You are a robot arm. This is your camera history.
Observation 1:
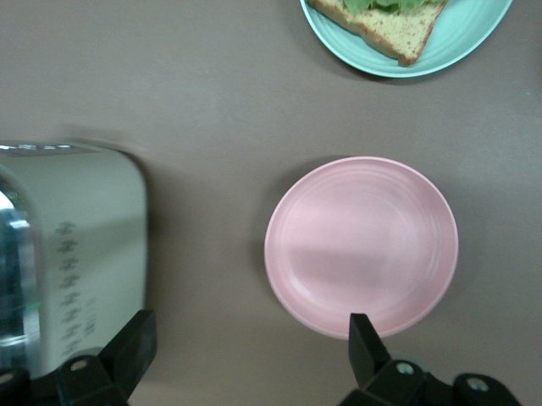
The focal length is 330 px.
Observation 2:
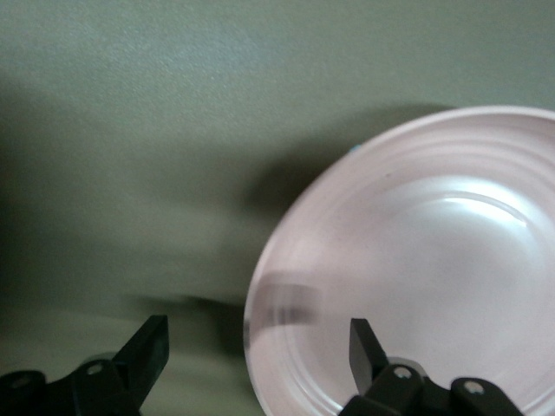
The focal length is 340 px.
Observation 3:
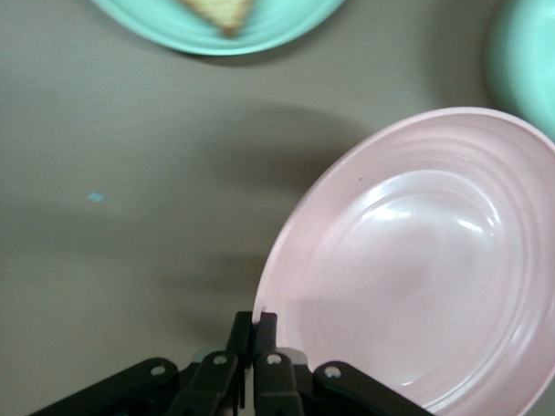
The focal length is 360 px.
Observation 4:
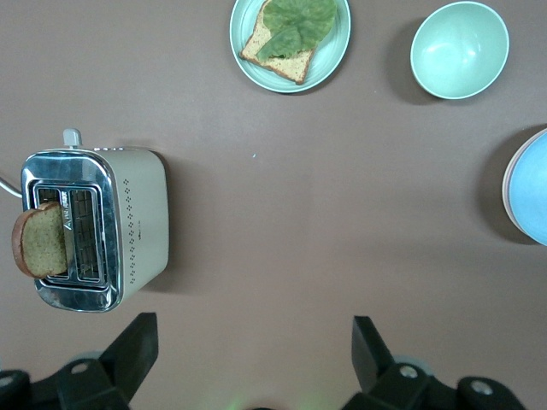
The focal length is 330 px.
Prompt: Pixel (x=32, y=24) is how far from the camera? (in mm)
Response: 617 millimetres

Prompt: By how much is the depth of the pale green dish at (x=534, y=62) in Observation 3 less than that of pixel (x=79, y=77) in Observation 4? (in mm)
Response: 376 millimetres

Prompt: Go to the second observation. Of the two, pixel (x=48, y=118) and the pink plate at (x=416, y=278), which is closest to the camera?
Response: pixel (x=48, y=118)

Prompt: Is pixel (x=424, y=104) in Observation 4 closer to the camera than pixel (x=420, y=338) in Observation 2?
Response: no

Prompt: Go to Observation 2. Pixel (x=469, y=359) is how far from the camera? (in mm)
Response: 181 millimetres

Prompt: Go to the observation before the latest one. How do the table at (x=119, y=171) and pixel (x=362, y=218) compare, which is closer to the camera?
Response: pixel (x=362, y=218)

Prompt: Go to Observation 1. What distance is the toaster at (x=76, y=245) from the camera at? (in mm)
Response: 233 millimetres

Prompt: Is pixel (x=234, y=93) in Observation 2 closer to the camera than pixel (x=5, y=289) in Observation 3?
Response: yes

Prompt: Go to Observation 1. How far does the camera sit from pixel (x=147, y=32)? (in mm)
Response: 330 millimetres

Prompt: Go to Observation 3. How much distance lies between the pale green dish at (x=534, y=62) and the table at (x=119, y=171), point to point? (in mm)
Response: 302 millimetres

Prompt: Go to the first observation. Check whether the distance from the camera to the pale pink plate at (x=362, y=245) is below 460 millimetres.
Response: yes

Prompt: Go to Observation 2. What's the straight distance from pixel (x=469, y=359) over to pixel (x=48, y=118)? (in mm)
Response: 240 millimetres

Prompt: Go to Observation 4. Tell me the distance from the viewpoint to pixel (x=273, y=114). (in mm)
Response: 585 millimetres

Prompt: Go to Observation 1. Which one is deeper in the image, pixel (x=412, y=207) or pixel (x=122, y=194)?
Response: pixel (x=412, y=207)

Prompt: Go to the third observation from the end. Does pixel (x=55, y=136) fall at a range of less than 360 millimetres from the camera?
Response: yes

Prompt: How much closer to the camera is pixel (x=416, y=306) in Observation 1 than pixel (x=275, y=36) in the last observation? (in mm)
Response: 160 millimetres

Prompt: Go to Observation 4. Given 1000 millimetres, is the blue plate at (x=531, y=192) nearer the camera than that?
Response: yes

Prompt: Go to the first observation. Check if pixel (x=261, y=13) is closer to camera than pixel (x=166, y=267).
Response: yes

